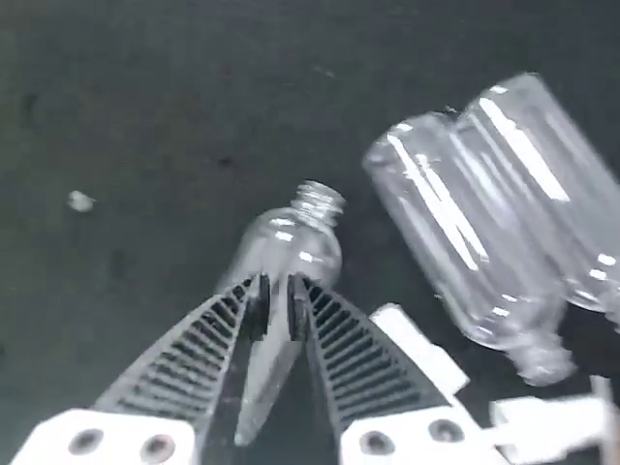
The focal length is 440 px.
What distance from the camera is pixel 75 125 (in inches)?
9.79

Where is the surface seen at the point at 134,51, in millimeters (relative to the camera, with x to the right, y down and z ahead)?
(-97, -100, 253)

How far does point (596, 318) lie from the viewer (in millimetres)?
194

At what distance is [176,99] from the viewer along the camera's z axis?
243mm

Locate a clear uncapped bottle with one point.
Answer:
[292, 243]

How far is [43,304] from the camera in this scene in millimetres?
229

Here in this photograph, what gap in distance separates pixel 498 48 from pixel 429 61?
0.034 metres

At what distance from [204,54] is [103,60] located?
0.200 ft

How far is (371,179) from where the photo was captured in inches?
8.55

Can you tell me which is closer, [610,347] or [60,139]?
[610,347]

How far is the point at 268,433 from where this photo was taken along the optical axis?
20.2 centimetres

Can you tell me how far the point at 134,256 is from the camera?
228 mm

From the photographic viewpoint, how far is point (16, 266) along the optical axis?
236 millimetres

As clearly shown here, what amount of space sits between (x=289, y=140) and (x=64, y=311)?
145mm

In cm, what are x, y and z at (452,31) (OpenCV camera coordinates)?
(7.6, -10.1, 22.8)

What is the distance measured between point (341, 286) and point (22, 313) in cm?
16.6
